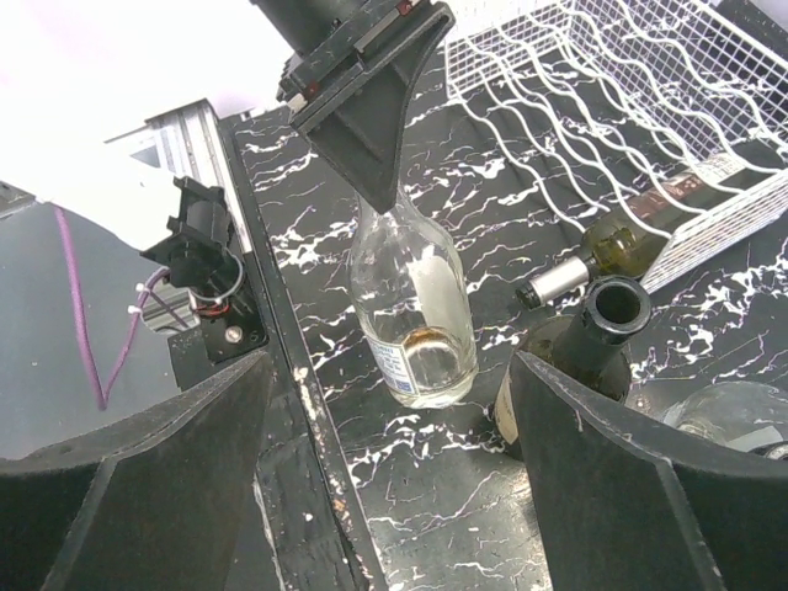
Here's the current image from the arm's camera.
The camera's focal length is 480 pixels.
### If two balls were rolled at equal speed straight from the camera, one to the dark bottle at pixel 581,345 and one to the label at pixel 389,356, which object would be hit later, the label at pixel 389,356 or the dark bottle at pixel 581,345?
the label

### Imagine walking toward the camera from a point far beyond both objects along its line of sight. Which would you reach second, the label at pixel 389,356 or the dark bottle at pixel 581,345?
the dark bottle

### Counting objects from the left edge of the photo, would the label at pixel 389,356 be counted before the dark bottle at pixel 581,345?
yes

### Would tapping the dark bottle at pixel 581,345 from the right move it closer to the middle of the image?
yes

